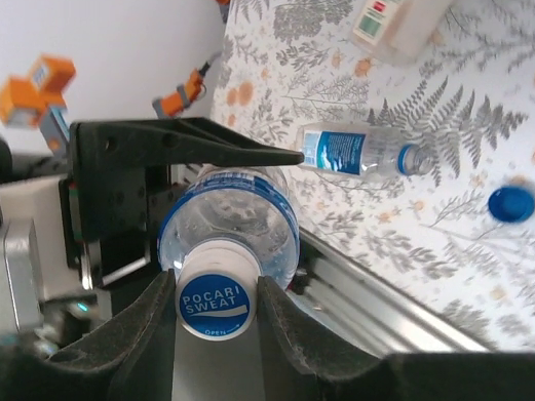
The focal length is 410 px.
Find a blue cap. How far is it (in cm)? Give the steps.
Position in the image: (512, 204)
Edge pixels: (511, 186), (511, 222)
Size in the image = 222 - 186 = 36 px
Physical size ≈ 3.0 cm
Distance = focal length × physical size / size in the image = 410 × 3.0 / 36 = 34.2 cm
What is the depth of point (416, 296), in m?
0.409
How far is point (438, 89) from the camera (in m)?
0.383
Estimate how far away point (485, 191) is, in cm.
35.1
